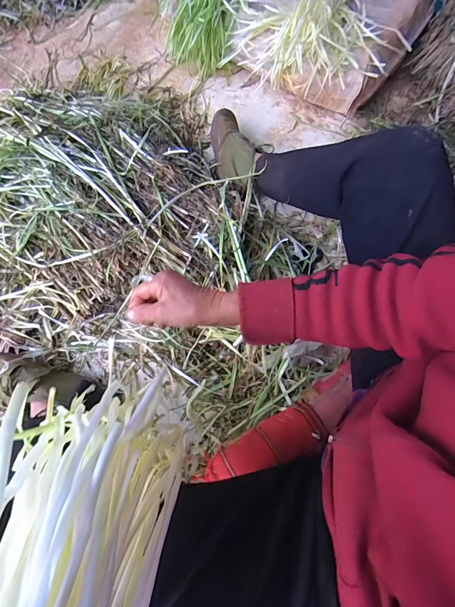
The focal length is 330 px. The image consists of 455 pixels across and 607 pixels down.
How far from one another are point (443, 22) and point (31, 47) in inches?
44.30

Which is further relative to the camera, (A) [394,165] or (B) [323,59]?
(B) [323,59]

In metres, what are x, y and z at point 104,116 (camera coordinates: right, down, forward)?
(-0.272, -0.414, 0.669)

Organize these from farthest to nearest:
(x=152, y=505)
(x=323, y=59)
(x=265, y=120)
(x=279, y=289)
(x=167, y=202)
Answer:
(x=265, y=120) > (x=323, y=59) > (x=167, y=202) > (x=279, y=289) > (x=152, y=505)

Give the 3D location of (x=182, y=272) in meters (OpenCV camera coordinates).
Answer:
(-0.088, -0.065, 0.617)

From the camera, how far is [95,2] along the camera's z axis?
918mm

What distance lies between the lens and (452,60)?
2.457 feet

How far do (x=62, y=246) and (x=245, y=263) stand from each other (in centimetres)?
35.3

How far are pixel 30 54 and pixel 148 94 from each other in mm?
424

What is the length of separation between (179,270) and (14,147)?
0.419 metres

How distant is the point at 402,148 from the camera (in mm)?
412

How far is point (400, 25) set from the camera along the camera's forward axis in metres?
0.760

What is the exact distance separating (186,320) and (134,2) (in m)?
1.128

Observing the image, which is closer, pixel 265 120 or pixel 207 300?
pixel 207 300

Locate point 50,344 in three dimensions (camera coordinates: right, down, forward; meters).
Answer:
(-0.342, 0.072, 0.633)

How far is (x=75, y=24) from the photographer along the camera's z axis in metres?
0.905

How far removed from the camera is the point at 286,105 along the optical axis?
33.02 inches

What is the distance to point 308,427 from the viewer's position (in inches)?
21.08

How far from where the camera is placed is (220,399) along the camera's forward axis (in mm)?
622

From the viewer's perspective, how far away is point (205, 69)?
2.709 ft

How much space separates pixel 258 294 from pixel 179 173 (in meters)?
0.403

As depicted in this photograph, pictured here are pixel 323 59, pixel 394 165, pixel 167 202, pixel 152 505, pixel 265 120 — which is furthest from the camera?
pixel 265 120

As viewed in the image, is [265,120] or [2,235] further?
[265,120]
